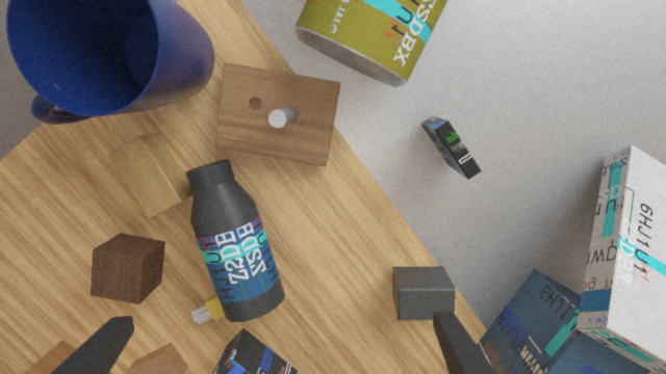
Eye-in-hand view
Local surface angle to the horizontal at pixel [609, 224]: 90°
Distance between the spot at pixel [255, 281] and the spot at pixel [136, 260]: 85 millimetres
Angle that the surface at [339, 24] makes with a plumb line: 73°
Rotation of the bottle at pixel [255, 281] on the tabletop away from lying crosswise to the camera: 75°
